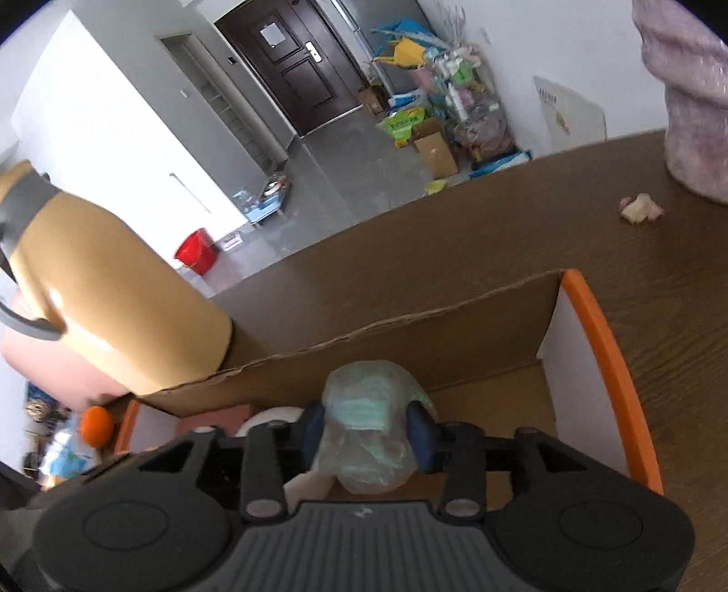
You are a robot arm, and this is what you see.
How much deeper does the orange ball @ [96, 426] sit in the image than the small crumpled scrap @ [642, 209] in millimetres? Digits only.
Answer:
182
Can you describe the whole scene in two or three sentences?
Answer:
A black two-fingered gripper reaches into an open cardboard box that holds a translucent bundle and a few other items, on a dark brown tabletop. A yellowish jug with a grey handle stands to the left, and a pinkish object is at the upper right. Beyond the table is a room with a shiny grey floor, a dark door, a red container and a pile of bags and boxes by the wall.
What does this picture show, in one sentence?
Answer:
A black gripper is positioned over an open cardboard box on a dark wooden table, with a translucent plastic-wrapped item between its fingers.
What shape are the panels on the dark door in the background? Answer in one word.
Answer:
Rectangular
What is the depth value of the box @ [409, 337] in millimetres? Digits only.
Answer:
152
